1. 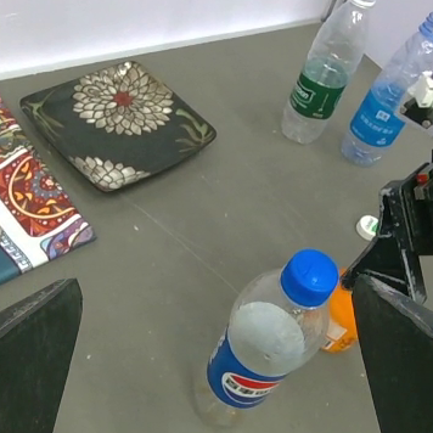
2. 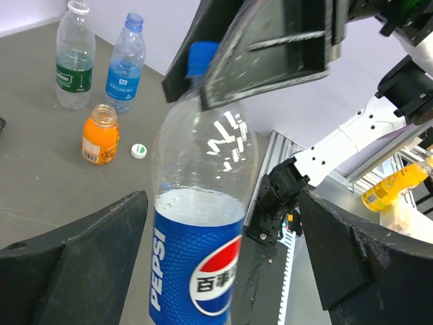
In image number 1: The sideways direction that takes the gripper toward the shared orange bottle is right.
